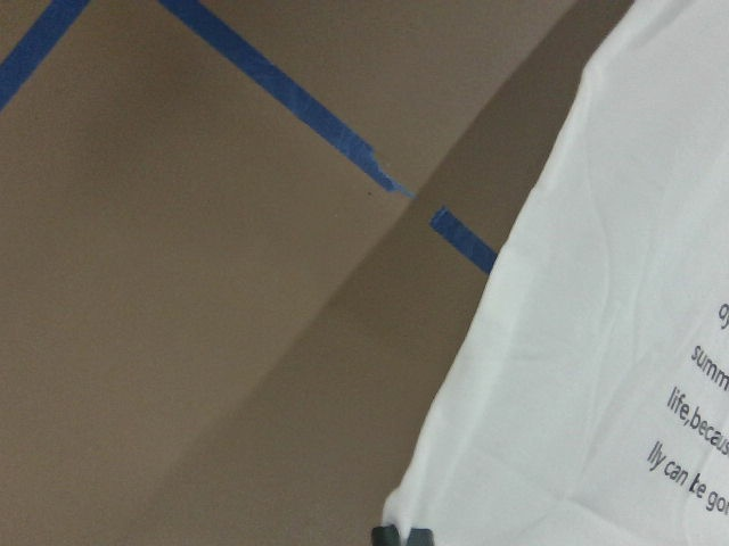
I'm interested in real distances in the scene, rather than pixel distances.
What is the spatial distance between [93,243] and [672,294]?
0.244 meters

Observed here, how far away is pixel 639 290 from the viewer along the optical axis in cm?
22.6

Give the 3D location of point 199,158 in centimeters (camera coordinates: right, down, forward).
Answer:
(-6.5, -4.6, 20.9)

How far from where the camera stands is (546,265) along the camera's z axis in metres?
0.205

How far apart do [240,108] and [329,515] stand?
17.8 centimetres

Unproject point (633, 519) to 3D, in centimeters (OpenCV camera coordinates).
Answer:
(12.1, 10.9, 23.7)

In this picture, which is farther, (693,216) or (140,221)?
(693,216)

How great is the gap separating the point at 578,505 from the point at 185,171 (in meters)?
0.215

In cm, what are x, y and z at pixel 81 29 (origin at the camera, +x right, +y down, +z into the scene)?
(-10.6, -9.2, 19.6)

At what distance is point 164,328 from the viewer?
21.5 centimetres

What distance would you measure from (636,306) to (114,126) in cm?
22.4

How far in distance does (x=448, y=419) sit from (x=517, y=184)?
10.9cm

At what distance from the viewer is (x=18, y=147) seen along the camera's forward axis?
19.7cm

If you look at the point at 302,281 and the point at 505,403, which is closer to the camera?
the point at 505,403

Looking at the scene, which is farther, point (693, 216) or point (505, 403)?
point (693, 216)

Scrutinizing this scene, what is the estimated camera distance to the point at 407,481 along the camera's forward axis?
6.55 inches

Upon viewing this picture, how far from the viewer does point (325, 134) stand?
0.216 meters

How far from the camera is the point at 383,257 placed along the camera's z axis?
0.226 metres

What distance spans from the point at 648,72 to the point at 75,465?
29.2 cm

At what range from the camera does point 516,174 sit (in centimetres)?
23.0

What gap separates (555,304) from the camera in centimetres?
20.8
